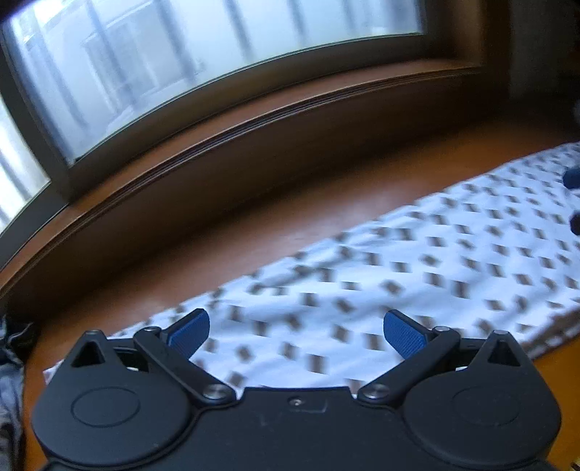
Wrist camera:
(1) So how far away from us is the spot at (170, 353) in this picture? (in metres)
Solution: 0.071 metres
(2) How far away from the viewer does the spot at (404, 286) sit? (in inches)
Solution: 8.1 inches
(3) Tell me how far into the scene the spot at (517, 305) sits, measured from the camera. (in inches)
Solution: 6.3 inches
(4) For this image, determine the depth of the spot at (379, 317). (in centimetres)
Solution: 19.7 centimetres
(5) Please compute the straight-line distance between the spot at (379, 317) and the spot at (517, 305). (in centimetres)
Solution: 12.3 centimetres
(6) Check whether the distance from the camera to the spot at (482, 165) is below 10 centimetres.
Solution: No
